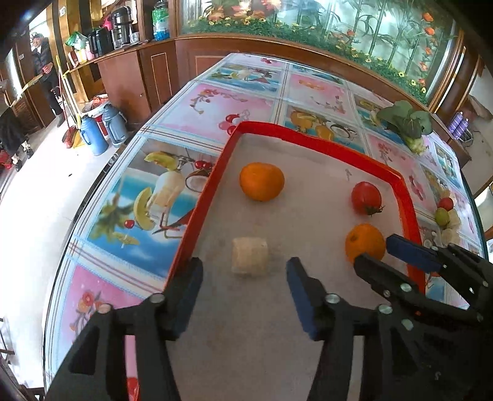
If the tomato at x=365, y=195 were turned to face the small orange at x=261, y=180, would it be facing to the right or left in the photo? -> Left.
If a box is put right beside the tomato at x=365, y=195 on its left-hand side in the picture, is it horizontally closer to the small orange at x=261, y=180 than the tomato at x=365, y=195 is? -> Yes.
